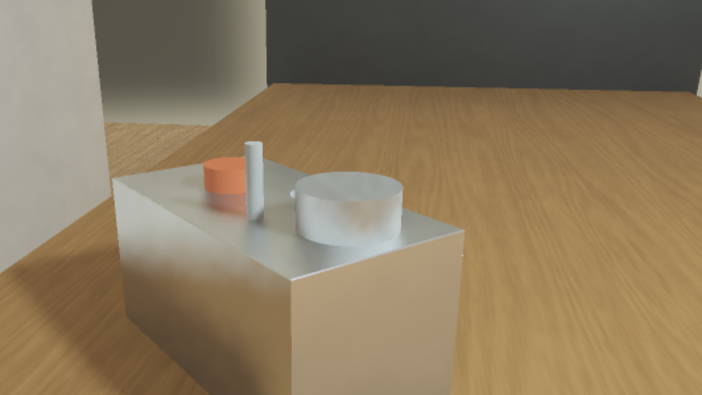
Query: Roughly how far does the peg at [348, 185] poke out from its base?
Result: 0.017 metres.
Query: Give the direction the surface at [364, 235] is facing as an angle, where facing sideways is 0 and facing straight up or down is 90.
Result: 0 deg.
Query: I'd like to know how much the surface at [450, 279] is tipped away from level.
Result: 90 deg.
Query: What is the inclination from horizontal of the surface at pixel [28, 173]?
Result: 90 deg.
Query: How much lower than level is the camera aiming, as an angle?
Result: 17 deg.
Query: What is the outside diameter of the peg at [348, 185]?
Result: 0.041 metres.
